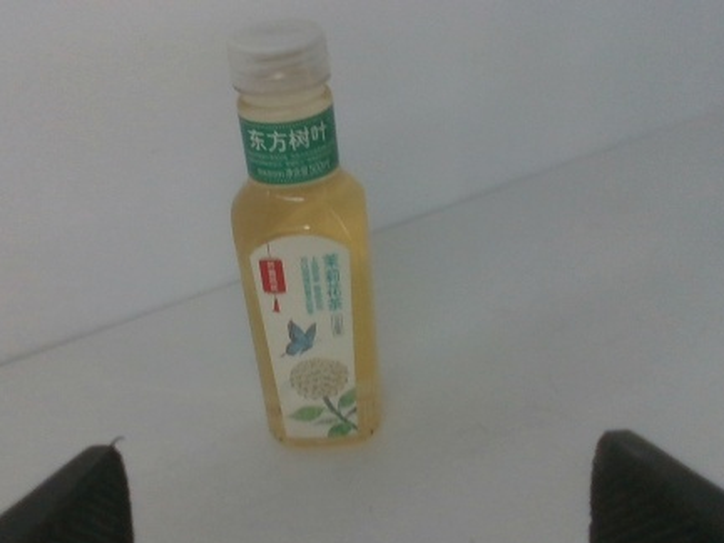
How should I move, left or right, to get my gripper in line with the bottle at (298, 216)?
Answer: That's left.
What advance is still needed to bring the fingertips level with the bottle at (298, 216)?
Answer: The bottle at (298, 216): 0.203 m.
